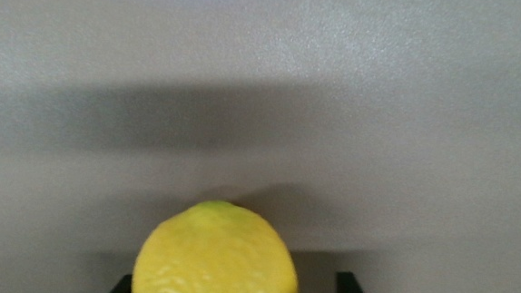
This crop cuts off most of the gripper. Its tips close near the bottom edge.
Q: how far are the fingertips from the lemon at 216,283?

5.2 centimetres, roughly.

